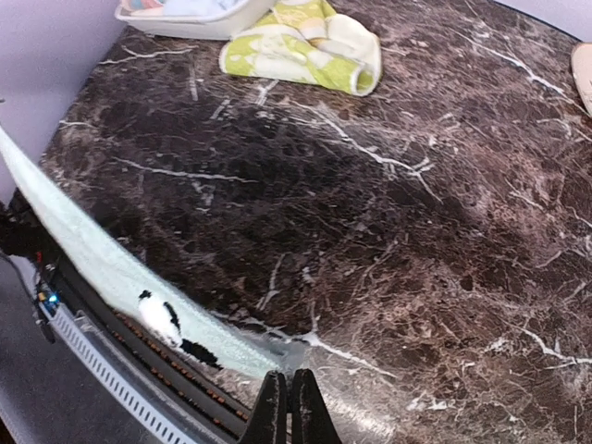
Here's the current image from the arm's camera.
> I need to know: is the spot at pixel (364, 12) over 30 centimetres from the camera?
yes
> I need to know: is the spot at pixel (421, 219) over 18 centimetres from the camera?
yes
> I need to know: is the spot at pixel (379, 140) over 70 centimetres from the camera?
no
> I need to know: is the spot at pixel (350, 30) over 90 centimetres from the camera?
no
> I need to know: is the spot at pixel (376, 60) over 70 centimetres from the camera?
no
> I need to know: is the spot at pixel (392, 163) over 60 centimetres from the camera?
no
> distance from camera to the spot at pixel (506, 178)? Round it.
around 31 centimetres
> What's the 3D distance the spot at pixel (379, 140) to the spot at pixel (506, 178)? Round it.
around 16 centimetres
